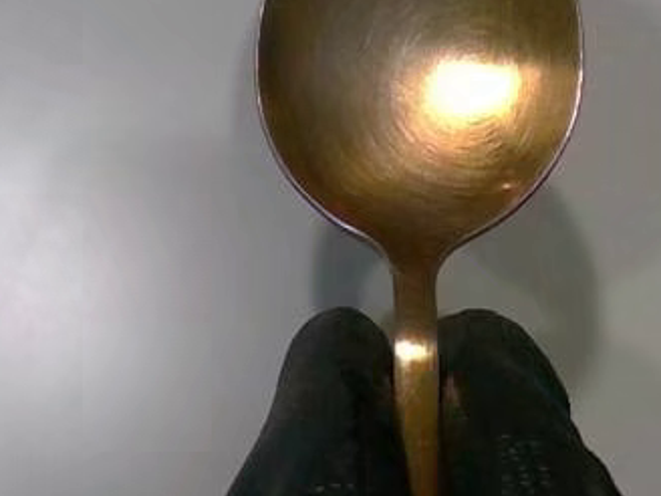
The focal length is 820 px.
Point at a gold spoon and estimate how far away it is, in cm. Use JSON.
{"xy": [418, 59], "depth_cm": 11.0}
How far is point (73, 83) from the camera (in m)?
0.146
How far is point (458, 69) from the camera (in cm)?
11.1
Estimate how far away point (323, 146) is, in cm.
10.8
